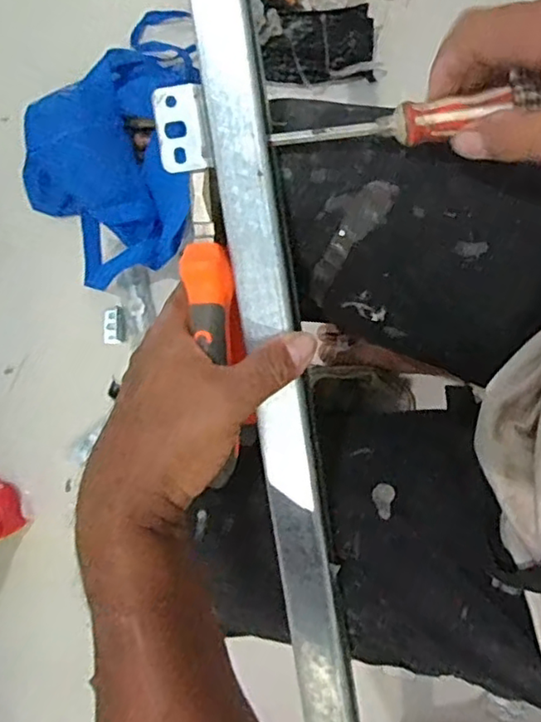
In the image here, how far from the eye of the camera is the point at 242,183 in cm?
33.0

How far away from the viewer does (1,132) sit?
2.942 feet

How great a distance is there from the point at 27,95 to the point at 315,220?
713mm

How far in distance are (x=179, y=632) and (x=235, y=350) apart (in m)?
0.14

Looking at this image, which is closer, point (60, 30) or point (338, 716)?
point (338, 716)

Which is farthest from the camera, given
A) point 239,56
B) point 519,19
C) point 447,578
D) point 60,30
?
point 60,30

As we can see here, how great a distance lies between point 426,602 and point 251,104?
31.9cm

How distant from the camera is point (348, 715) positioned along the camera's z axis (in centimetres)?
41.4

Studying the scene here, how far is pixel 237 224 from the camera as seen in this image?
0.34m

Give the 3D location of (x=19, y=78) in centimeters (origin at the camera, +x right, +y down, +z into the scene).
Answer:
(-35.6, -41.7, 89.1)

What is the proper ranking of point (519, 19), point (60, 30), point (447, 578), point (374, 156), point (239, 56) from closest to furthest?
1. point (519, 19)
2. point (239, 56)
3. point (374, 156)
4. point (447, 578)
5. point (60, 30)

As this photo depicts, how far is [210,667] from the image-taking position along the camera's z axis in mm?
311

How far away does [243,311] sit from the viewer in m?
0.35

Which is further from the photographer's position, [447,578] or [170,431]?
[447,578]

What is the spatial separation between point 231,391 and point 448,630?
0.22m

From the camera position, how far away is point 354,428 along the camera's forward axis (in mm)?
457

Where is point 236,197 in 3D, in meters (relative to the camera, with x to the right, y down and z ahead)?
(-0.017, -0.093, 0.333)

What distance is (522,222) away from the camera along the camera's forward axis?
355 mm

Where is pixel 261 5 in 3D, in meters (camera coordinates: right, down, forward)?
(-0.010, -0.462, 0.736)

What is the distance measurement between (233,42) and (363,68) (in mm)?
543

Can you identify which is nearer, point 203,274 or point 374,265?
point 203,274

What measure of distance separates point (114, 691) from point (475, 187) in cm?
31.6

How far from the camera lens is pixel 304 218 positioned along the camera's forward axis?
359 millimetres
